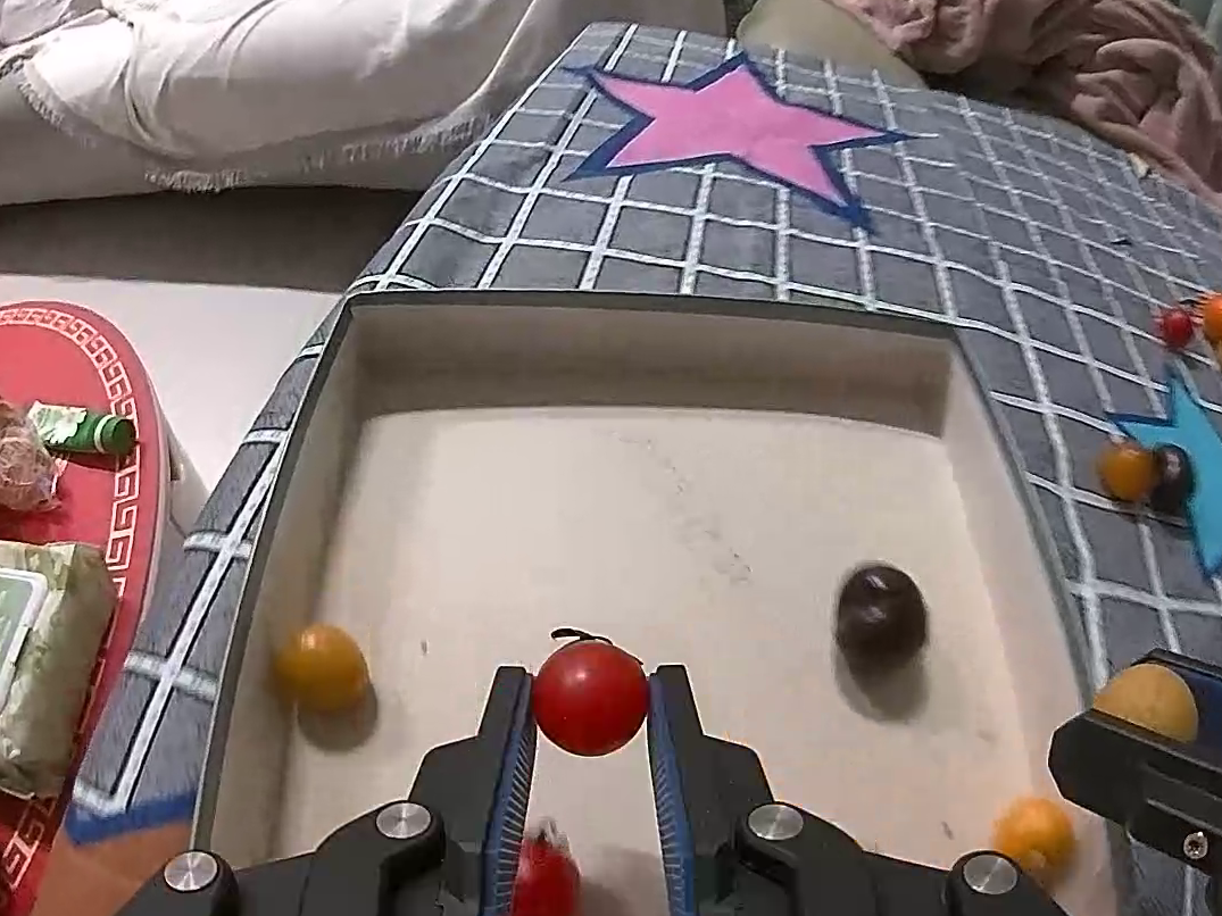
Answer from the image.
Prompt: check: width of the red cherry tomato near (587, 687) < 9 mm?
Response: no

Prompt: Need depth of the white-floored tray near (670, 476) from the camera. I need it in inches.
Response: approximately 8.3 in

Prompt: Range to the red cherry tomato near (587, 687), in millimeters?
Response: approximately 111 mm

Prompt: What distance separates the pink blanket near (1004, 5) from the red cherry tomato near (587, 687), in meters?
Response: approximately 0.956 m

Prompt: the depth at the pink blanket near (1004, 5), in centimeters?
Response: approximately 58.8 cm

